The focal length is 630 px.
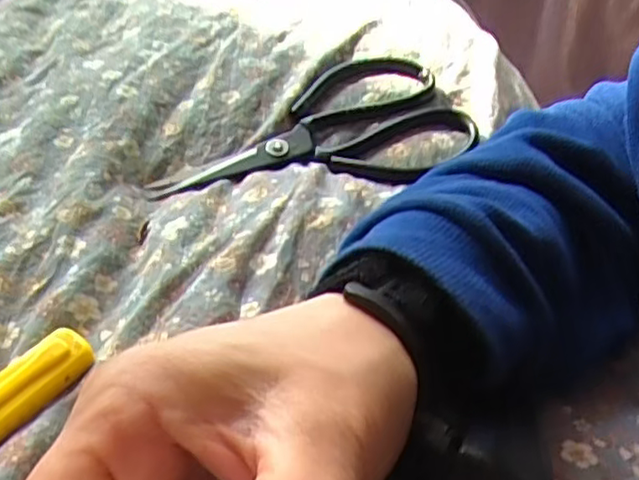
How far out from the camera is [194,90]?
14.41 inches

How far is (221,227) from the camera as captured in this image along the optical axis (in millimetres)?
292

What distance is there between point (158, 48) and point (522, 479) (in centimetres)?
32.5

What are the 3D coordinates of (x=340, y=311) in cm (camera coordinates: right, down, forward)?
(0.6, 2.0, 17.9)

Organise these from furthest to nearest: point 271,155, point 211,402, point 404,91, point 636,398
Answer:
point 404,91 > point 271,155 > point 636,398 > point 211,402

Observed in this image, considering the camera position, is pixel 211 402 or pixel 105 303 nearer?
pixel 211 402

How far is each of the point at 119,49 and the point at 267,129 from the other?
11.3cm

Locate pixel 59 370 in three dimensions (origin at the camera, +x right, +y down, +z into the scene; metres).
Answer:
(-0.096, 0.048, 0.231)

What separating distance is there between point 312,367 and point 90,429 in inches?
2.05

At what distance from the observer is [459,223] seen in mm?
214

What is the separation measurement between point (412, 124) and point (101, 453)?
0.27 meters

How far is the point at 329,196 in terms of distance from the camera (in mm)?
308

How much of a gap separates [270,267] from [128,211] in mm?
80

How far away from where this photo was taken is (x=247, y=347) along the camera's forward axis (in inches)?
6.11

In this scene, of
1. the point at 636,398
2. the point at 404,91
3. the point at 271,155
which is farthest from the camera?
the point at 404,91

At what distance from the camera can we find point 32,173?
310 millimetres

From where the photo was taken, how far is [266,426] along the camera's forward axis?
0.463 feet

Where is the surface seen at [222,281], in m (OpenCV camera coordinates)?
(-0.041, 0.017, 0.263)

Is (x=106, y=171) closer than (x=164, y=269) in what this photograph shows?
No

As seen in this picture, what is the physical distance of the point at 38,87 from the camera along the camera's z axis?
1.187 ft

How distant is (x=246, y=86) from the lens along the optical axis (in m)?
0.36

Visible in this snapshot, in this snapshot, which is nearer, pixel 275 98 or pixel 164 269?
pixel 164 269
